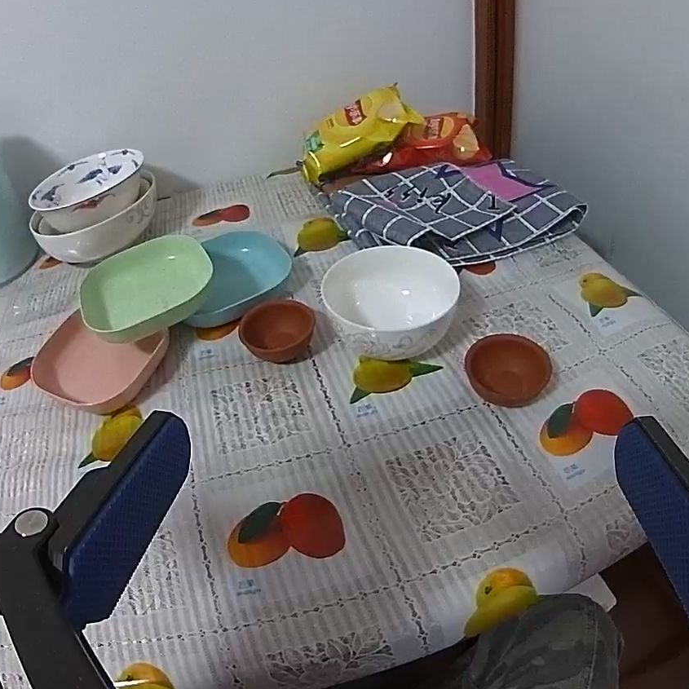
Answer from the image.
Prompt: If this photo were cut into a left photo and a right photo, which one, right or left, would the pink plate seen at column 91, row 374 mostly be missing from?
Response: right

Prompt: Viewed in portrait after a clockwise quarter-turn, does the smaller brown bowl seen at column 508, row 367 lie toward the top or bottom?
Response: bottom

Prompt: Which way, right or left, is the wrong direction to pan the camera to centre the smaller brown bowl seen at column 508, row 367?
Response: left

